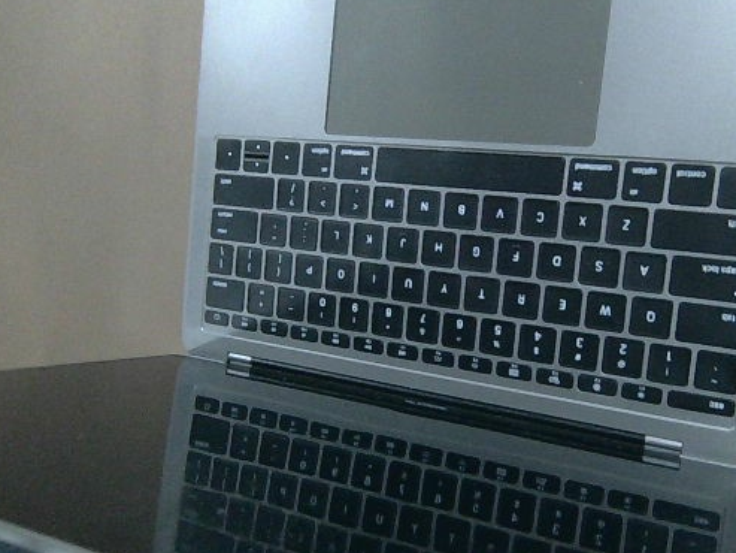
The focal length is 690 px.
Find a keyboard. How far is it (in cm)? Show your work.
Location: (585, 278)
Edges: (465, 377), (493, 153)
Span in pixels = √((493 - 465)² + (377 - 153)²) = 226 px
Physical span ≈ 10.4 cm
Depth = focal length · physical span / span in pixels = 690 · 10.4 / 226 = 31.8 cm
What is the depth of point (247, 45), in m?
0.361
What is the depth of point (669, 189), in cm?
28.4
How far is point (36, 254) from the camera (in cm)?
44.0
